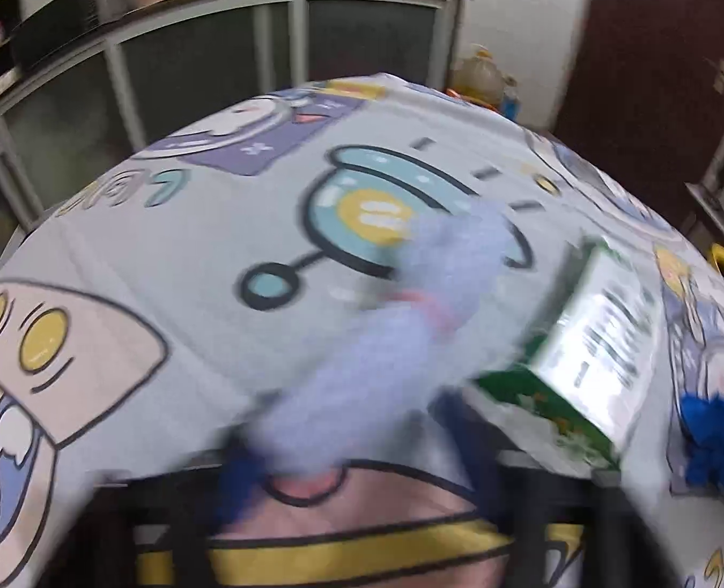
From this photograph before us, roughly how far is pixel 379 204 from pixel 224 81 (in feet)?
3.156

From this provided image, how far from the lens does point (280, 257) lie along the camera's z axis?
6.65 inches

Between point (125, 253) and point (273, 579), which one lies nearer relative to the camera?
point (273, 579)

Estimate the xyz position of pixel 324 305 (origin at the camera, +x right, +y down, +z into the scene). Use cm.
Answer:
(-1.8, 0.5, 15.3)

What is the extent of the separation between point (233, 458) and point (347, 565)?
2.28 inches

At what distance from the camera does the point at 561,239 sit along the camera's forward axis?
0.668 feet

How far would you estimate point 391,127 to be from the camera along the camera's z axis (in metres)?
0.280

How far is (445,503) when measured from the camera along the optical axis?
101 millimetres

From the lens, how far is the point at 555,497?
61 millimetres

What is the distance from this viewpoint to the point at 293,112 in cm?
28.8

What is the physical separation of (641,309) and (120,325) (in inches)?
10.65

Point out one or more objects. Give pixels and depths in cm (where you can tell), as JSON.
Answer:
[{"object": "bottle", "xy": [482, 75], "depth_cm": 130.3}, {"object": "sleeve", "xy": [375, 336]}]

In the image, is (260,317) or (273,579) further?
(260,317)

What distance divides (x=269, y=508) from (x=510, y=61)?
2.124 m

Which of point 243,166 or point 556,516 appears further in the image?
point 243,166

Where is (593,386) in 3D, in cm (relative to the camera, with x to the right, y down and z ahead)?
(9.1, 3.4, 10.2)

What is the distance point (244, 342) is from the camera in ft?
0.451

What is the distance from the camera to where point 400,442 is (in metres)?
0.117
